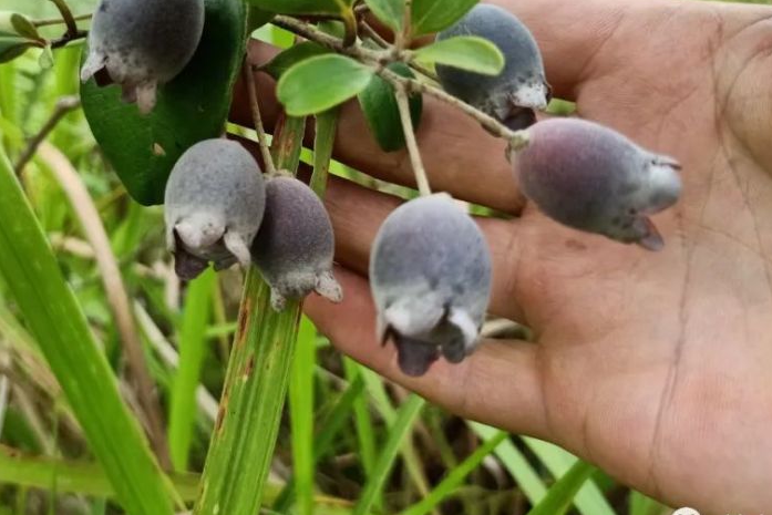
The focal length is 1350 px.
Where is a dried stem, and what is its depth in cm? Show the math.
Position in the image: (411, 140)
Edge pixels: (398, 85), (425, 196)
Apparent size = sqrt((425 - 398)**2 + (196 - 85)**2) = 114 px
True size ~ 1.8 cm
Depth = focal length * true size / apparent size = 1350 * 1.8 / 114 = 21.3 cm
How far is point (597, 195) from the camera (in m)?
0.199
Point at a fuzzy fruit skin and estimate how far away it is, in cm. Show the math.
Position in the image: (430, 282)
Edge pixels: (419, 376), (430, 196)
Apparent size = sqrt((430 - 419)**2 + (376 - 196)**2) = 180 px
True size ~ 2.6 cm
Depth = focal length * true size / apparent size = 1350 * 2.6 / 180 = 19.5 cm
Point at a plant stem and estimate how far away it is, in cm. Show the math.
Position in the image: (398, 80)
Edge pixels: (278, 16), (524, 137)
Apparent size = sqrt((524 - 278)**2 + (137 - 16)**2) = 274 px
True size ~ 4.2 cm
Depth = focal length * true size / apparent size = 1350 * 4.2 / 274 = 20.7 cm
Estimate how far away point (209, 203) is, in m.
0.208
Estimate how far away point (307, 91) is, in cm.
19.6
